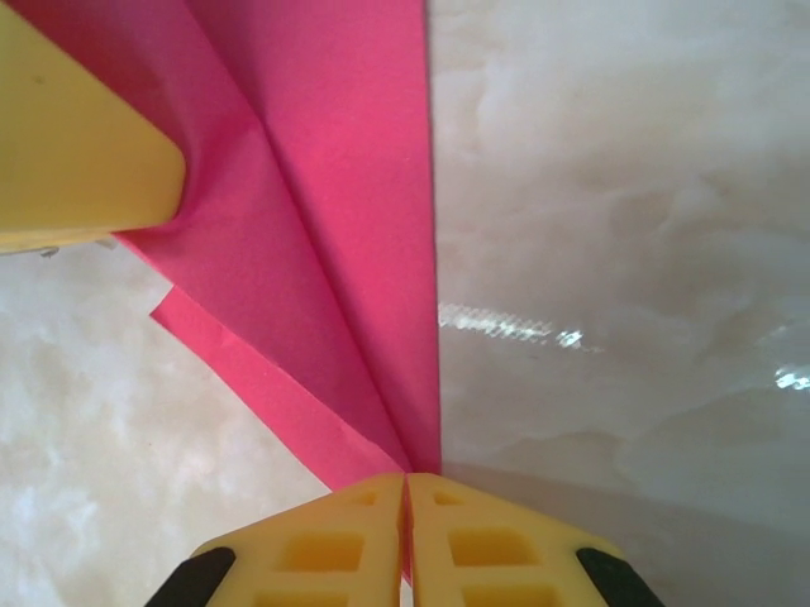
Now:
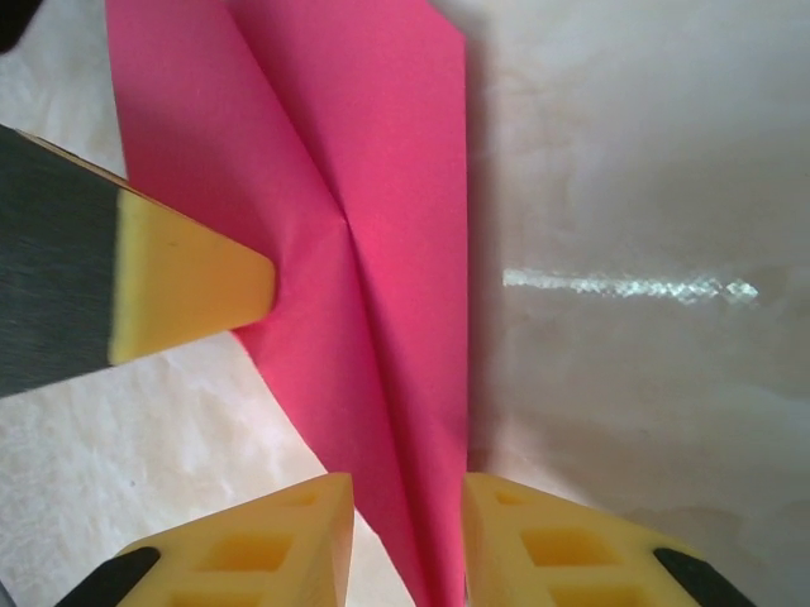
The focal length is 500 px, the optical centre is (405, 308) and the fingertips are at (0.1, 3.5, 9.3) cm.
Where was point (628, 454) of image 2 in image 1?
[518, 383]
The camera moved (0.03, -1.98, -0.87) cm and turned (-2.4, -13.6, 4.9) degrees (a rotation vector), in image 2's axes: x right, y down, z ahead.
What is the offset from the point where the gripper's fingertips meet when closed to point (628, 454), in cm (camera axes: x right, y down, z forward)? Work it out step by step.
Match in image 1: (518, 383)
Lens distortion: small
Corrected for the turn = (518, 383) rotated by (2.4, 13.6, -4.9) degrees = (657, 351)
Shift in y = 351 − 454 = -103 px
Pixels from centre = 351 − 308 = 43 px
Depth = (focal length × move down − pixels from centre × move ahead) ÷ shift = (500 × (-1.98) − 43 × (-0.87)) ÷ (-103) = (-990 − (-37.41)) ÷ (-103) = -952.59 ÷ (-103) = 9.2 cm
Right of the camera = (x − centre x) × depth ÷ focal length = (628 − 405) × 9.2 ÷ 500 = 4.1 cm
Down from the camera = (y − centre y) × depth ÷ focal length = (454 − 308) × 9.2 ÷ 500 = 2.7 cm
Offset = (right, down, depth) − fingertips = (4.1, 2.7, 9.2) − (0.1, 3.5, 9.3) = (4.0, -0.8, -0.1) cm
Would closing now pinch that exact spot? maybe
